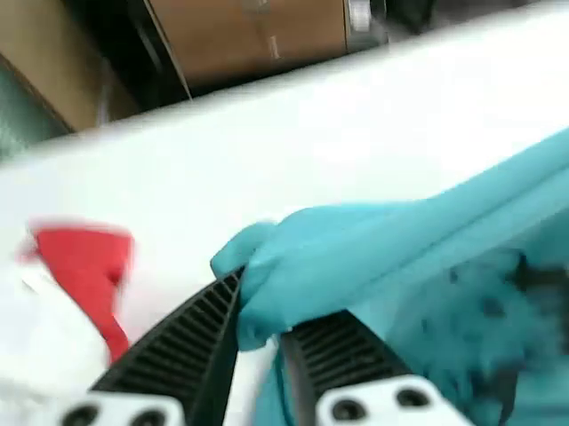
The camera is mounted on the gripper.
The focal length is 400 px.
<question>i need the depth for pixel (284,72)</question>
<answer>153.6 centimetres</answer>
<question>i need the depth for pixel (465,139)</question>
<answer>34.4 centimetres</answer>
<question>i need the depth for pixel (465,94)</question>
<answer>37.7 centimetres</answer>
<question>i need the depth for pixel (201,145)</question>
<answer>39.5 centimetres</answer>
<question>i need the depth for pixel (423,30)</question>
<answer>167.3 centimetres</answer>
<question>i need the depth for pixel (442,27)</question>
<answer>166.6 centimetres</answer>
